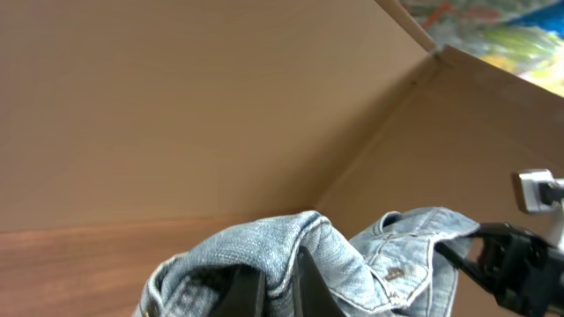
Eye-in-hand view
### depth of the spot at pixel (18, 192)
The depth is 0.536 m.

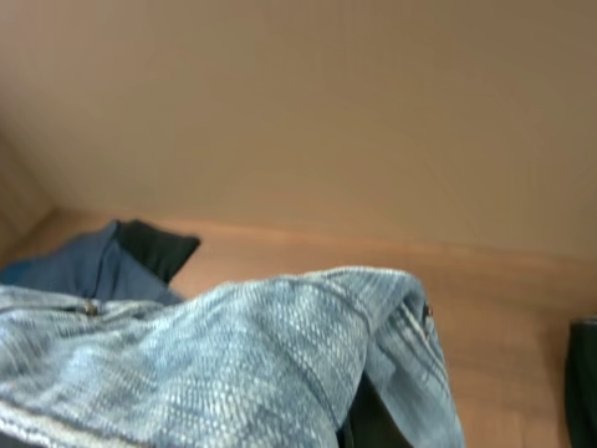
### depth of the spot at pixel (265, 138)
The depth is 0.684 m.

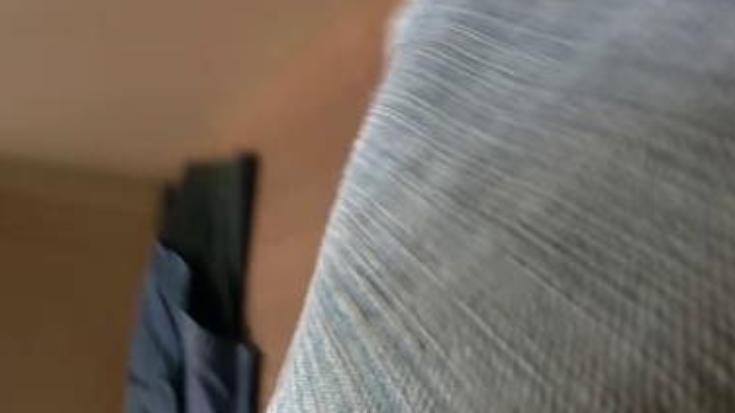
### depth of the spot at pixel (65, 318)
The depth is 0.865 m.

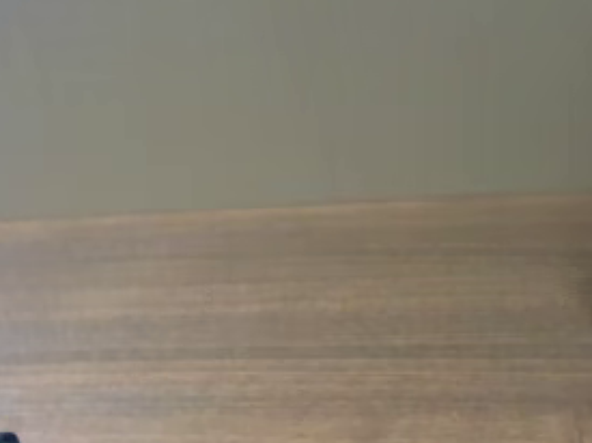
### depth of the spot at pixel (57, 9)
The depth is 0.604 m.

